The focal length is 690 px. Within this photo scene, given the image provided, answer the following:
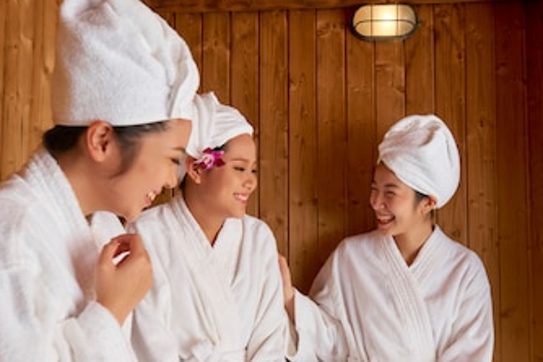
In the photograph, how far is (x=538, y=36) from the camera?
8.83ft

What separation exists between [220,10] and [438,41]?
2.91 ft

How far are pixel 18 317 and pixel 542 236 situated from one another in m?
2.09

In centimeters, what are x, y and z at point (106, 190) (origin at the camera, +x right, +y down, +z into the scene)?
(-32, 2, 140)

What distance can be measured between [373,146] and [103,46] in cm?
159

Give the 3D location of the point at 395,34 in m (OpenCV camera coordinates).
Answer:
(0.48, -0.56, 2.69)

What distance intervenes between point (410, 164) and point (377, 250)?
333 mm

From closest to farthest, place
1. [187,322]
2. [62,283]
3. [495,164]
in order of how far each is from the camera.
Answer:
1. [62,283]
2. [187,322]
3. [495,164]

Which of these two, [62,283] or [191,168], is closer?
[62,283]

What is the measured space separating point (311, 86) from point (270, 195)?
47 centimetres

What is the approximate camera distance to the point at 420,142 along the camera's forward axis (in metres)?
2.32

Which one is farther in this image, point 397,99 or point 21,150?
point 397,99

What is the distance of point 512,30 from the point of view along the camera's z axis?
2709mm

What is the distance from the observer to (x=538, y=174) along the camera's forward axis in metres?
2.64

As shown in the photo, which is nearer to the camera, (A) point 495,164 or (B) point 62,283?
(B) point 62,283

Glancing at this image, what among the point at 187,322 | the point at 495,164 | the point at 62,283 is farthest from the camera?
the point at 495,164

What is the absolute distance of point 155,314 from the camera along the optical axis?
1.80 meters

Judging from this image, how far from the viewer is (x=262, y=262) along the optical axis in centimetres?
218

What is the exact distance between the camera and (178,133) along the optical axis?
1.42 metres

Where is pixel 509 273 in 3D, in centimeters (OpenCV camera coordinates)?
(93, 36, 262)

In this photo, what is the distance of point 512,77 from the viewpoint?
2686 millimetres

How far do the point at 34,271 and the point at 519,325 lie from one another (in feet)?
6.57

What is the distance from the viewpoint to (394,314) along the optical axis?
89.9 inches
